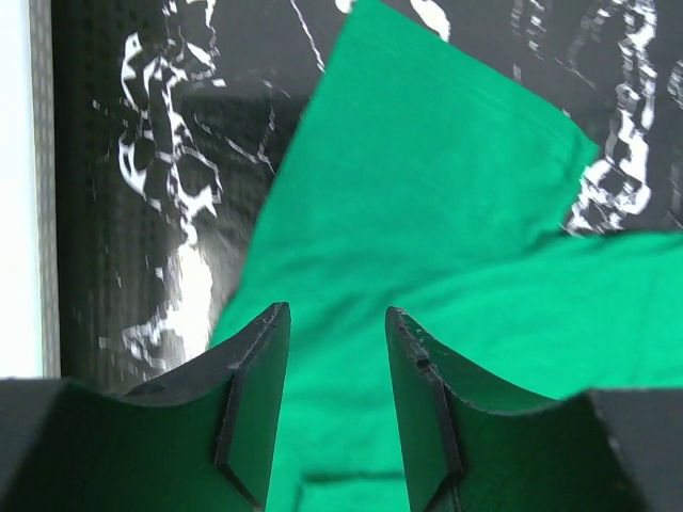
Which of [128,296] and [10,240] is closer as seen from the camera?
[10,240]

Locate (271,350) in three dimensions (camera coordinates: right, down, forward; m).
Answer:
(-0.018, 0.023, 0.104)

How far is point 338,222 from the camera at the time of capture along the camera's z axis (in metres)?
0.24

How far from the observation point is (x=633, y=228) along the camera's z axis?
0.918ft

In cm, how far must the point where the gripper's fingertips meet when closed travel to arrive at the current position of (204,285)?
11.9

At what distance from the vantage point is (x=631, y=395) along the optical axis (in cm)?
3.4

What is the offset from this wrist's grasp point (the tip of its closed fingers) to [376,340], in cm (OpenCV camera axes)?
(2.2, 3.1, 11.0)

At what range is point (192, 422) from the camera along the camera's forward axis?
0.05 metres

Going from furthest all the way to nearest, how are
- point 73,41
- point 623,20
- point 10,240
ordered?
point 623,20
point 73,41
point 10,240

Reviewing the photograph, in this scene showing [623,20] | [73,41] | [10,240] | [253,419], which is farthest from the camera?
[623,20]

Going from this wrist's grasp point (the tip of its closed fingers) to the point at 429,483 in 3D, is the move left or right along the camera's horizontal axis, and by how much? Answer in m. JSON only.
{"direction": "right", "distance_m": 0.017}

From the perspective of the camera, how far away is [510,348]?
279 mm

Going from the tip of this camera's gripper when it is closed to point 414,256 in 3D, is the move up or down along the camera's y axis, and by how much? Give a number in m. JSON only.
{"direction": "up", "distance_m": 0.021}

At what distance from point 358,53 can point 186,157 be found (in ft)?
0.36

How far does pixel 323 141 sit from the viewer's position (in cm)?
23.3

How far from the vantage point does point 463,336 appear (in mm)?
270

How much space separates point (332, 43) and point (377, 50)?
0.03 metres

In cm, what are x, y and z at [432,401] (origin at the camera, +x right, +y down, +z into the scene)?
(1.5, 2.4, 6.9)

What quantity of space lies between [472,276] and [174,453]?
232 mm

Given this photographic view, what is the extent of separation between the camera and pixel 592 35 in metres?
0.25

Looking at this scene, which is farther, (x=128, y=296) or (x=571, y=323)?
(x=571, y=323)

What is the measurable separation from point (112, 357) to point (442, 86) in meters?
0.24

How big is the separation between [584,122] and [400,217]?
13.2 centimetres

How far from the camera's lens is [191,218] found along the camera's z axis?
0.23 m

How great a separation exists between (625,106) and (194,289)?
0.29 metres

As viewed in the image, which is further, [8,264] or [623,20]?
[623,20]

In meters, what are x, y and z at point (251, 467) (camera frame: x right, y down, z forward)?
(-0.019, 0.043, 0.085)
